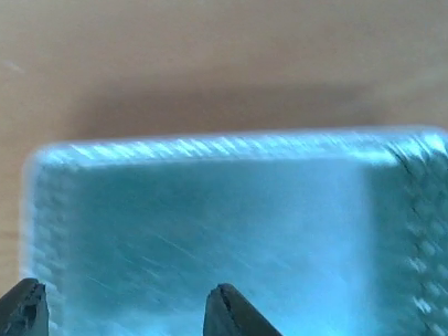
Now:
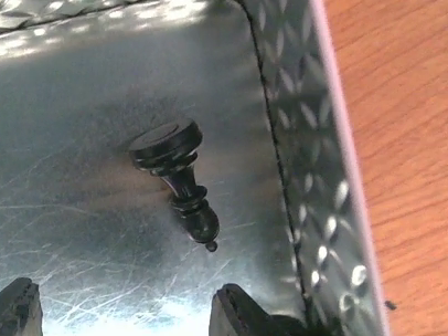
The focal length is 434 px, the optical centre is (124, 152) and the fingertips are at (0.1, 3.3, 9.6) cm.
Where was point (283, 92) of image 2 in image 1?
[429, 216]
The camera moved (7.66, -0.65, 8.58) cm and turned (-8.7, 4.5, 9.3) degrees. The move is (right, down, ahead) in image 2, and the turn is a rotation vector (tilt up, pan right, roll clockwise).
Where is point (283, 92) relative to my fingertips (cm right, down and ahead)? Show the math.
Match in image 1: (429, 216)
Lens distortion: small
Without the rotation = (429, 216) rotated by (8.7, -4.5, -9.3) degrees = (381, 104)
Parallax in x = 381 - 283 = 98 px
Pixels from centre = 381 - 124 = 257 px
Depth = (focal length × move right - pixels from centre × move ahead) / parallax = (434 × 7.66 - 257 × 8.58) / 98 = (3324.44 - 2205.06) / 98 = 1119.38 / 98 = 11.4 cm
Right of the camera = (x - centre x) × depth / focal length = (283 - 124) × 11.4 / 434 = 4.2 cm
Down from the camera = (y - centre y) × depth / focal length = (92 - 152) × 11.4 / 434 = -1.6 cm
Offset = (right, down, depth) - fingertips = (4.2, -1.6, 11.4) - (0.1, 3.3, 9.6) = (4.1, -4.9, 1.8) cm
Between the fingers? no
